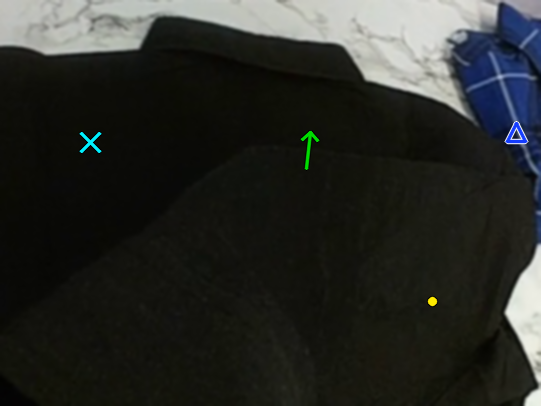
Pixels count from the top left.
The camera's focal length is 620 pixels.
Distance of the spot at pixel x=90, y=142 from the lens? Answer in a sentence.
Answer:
The range from the camera to the spot at pixel x=90, y=142 is 339 mm.
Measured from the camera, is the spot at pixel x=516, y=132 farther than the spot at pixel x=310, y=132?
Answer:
Yes
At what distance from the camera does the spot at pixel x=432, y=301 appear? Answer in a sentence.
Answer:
From the viewpoint of this photo, the spot at pixel x=432, y=301 is 369 mm away.
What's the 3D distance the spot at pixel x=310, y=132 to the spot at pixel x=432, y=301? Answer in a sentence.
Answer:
The real-world distance between the spot at pixel x=310, y=132 and the spot at pixel x=432, y=301 is approximately 138 mm.
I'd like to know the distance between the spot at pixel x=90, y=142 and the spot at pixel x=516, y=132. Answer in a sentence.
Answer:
The distance from the spot at pixel x=90, y=142 to the spot at pixel x=516, y=132 is 341 mm.
